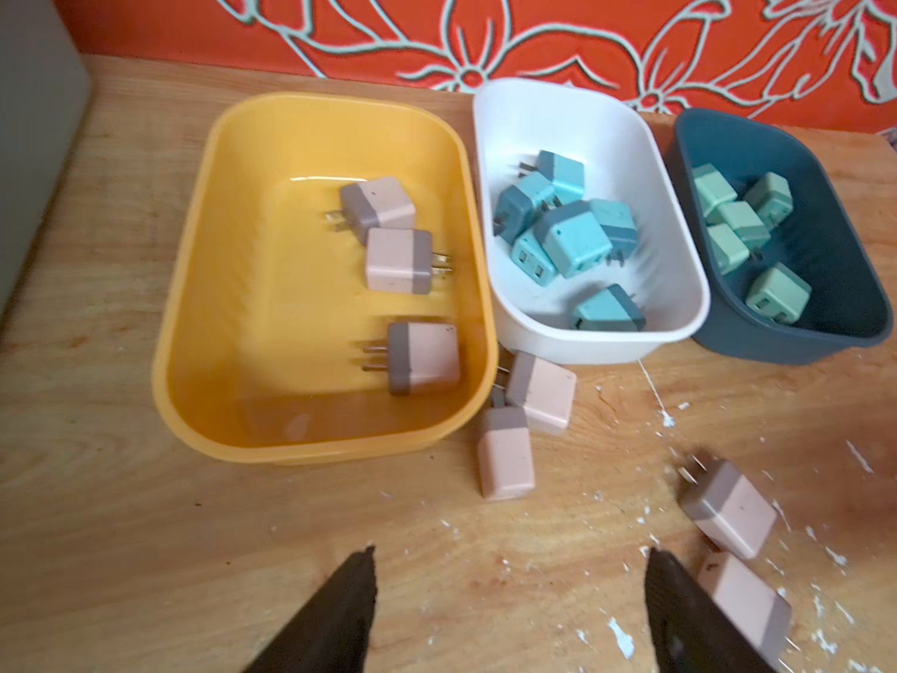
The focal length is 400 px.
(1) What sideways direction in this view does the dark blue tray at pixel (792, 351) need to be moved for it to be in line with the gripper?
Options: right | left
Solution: left
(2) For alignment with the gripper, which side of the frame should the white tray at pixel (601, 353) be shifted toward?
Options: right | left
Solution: left
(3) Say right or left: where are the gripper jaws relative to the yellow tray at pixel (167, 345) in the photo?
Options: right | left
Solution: right
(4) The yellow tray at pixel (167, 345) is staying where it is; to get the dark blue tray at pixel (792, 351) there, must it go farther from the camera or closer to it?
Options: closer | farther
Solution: closer
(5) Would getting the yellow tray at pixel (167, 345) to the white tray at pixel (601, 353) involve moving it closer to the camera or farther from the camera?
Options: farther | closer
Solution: farther
